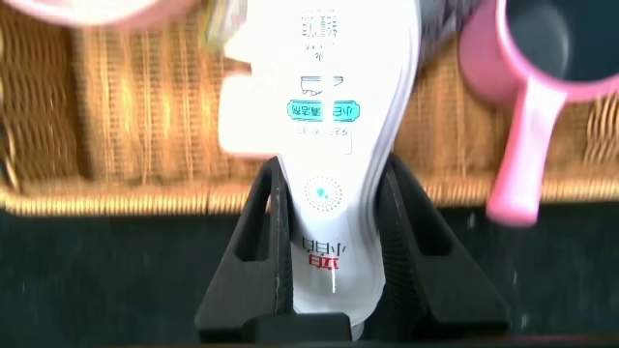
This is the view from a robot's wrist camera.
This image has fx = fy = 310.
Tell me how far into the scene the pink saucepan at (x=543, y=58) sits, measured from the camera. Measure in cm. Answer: about 21.4 cm
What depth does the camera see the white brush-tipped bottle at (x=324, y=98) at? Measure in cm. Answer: about 8.6 cm
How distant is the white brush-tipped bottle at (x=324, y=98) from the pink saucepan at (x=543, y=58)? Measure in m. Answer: about 0.212 m
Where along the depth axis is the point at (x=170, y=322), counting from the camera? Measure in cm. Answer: about 25.2 cm
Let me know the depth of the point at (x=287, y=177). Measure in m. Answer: about 0.101 m
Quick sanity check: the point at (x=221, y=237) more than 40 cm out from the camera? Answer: no
